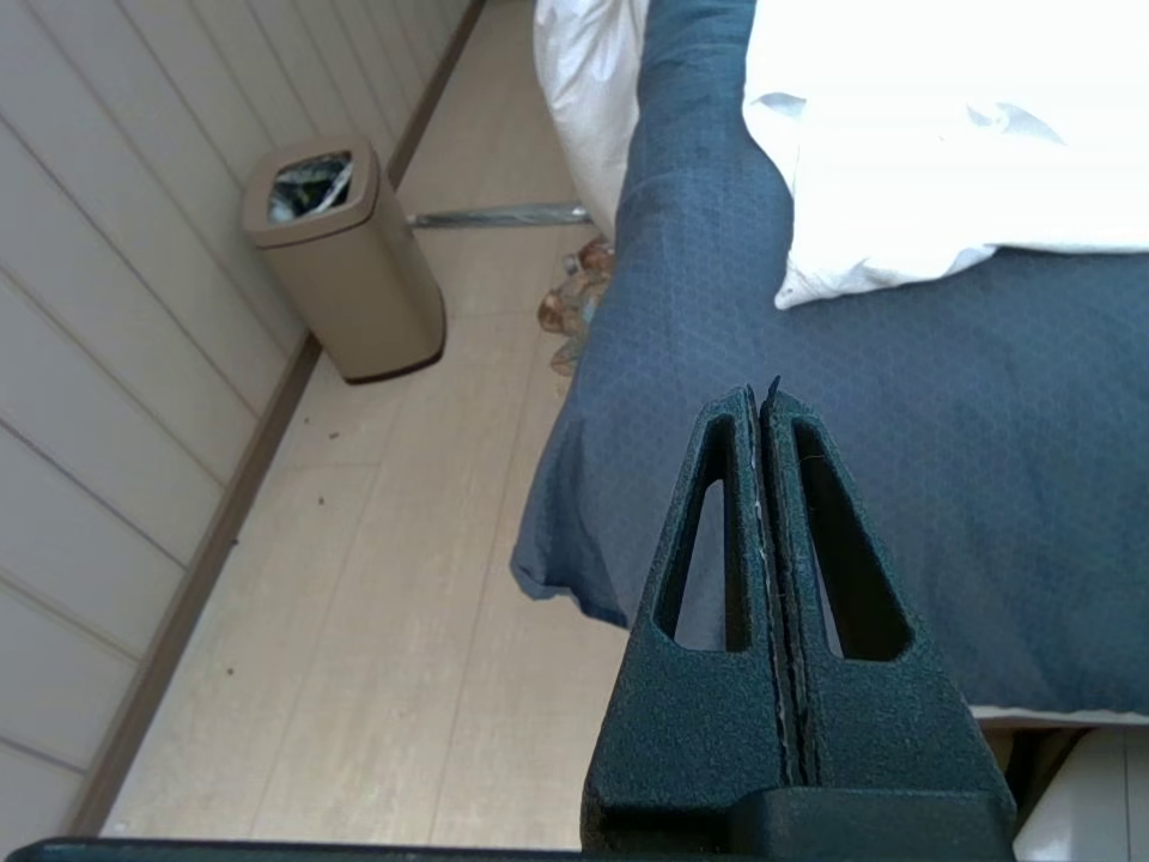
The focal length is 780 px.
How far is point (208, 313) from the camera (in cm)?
123.0
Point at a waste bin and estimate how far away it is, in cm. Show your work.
Location: (322, 217)
Endpoints: (288, 146), (396, 374)
Size in the image = √((396 − 288)² + (374 − 146)²) = 252 px
Physical size ≈ 41.5 cm
Distance = focal length × physical size / size in the image = 780 × 41.5 / 252 = 128.5 cm
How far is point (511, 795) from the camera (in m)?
1.01
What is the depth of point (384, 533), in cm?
125.1
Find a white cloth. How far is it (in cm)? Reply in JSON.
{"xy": [971, 127], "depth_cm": 40.1}
